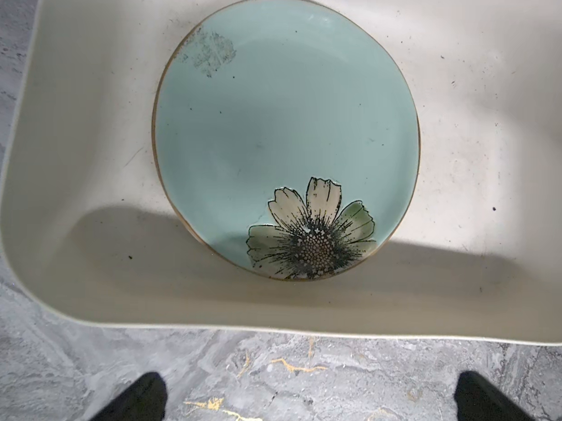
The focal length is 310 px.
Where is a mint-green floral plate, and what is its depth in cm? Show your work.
Location: (284, 127)
Endpoints: (172, 56), (399, 222)
Size in the image = √((399 - 172)² + (222 - 56)²) = 281 px
Real size ≈ 20.4 cm
Distance = focal length · real size / size in the image = 310 · 20.4 / 281 = 22.5 cm
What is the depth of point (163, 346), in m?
0.212
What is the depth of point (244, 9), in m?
0.229
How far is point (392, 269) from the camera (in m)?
0.251
